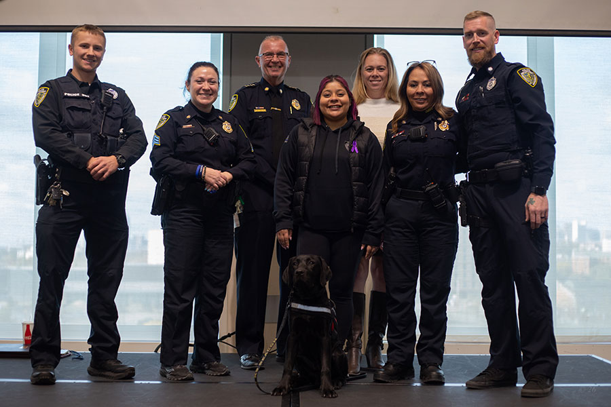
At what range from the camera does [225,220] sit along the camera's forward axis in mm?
3131

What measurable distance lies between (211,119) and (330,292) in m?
1.19

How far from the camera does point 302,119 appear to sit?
122 inches

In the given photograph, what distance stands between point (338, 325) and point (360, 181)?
77cm

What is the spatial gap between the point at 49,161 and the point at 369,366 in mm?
2133

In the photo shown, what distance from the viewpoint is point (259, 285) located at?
11.2 ft

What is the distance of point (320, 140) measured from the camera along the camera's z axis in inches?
119

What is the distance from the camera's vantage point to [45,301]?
289 cm

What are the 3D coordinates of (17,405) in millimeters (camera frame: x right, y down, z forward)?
(-1251, 879, 2408)

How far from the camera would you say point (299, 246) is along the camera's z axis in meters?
2.95

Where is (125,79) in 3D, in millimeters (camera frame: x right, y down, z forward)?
(-1369, -941, 4203)

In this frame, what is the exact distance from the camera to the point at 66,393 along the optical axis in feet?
8.64

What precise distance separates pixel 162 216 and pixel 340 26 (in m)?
1.90

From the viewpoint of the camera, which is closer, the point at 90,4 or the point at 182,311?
the point at 182,311

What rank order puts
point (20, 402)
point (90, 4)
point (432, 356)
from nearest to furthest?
point (20, 402) → point (432, 356) → point (90, 4)

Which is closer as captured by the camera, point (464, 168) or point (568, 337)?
point (464, 168)

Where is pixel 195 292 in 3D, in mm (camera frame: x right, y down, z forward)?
(-605, 486, 3035)

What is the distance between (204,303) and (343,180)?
3.41ft

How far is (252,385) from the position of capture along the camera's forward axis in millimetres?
2840

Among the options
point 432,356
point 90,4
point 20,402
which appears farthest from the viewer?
point 90,4

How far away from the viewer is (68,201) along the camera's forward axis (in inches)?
114

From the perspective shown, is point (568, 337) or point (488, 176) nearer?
point (488, 176)

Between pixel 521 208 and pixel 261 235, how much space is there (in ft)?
4.93
